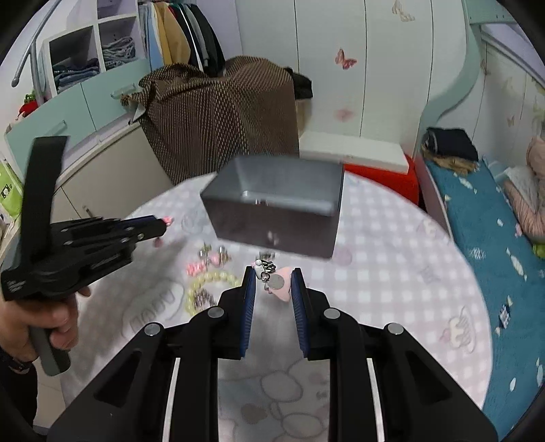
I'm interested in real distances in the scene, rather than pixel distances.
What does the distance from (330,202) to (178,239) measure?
0.691 ft

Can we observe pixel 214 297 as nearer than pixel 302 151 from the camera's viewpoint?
Yes

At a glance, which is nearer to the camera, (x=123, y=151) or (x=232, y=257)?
(x=232, y=257)

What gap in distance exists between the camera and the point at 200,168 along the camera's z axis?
0.794 metres

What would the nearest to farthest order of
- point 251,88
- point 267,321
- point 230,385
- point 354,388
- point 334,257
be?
point 354,388 → point 230,385 → point 267,321 → point 334,257 → point 251,88

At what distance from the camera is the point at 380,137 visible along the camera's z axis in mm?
1121

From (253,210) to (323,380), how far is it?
166 millimetres

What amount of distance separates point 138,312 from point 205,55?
1245mm

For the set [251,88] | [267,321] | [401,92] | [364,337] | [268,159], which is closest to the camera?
[364,337]

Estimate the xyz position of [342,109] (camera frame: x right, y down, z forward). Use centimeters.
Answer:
(42.4, -68.3, 109.8)

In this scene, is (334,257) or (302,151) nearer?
(334,257)

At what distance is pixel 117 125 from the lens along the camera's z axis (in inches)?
25.72

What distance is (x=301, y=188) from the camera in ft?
0.904

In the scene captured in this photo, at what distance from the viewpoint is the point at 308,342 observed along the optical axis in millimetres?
66

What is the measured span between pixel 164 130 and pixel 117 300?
0.732m

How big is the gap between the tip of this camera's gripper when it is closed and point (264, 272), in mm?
12

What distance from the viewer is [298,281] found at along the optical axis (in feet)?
0.345

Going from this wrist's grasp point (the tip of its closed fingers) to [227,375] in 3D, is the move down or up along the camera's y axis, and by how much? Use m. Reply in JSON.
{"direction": "down", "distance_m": 0.095}

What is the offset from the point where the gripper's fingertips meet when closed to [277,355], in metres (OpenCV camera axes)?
(0.003, 0.077, 0.024)

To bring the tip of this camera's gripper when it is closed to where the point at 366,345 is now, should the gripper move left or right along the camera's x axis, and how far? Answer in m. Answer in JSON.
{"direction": "right", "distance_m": 0.034}

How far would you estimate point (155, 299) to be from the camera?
0.199 m

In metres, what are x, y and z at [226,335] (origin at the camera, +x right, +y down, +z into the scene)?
(-0.017, 0.042, 0.068)

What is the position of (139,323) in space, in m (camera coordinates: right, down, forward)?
(-0.146, 0.112, 0.177)

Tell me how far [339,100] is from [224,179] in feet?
3.784

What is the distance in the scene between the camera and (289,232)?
0.205 metres

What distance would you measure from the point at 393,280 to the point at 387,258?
29 mm

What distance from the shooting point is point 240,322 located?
73 millimetres
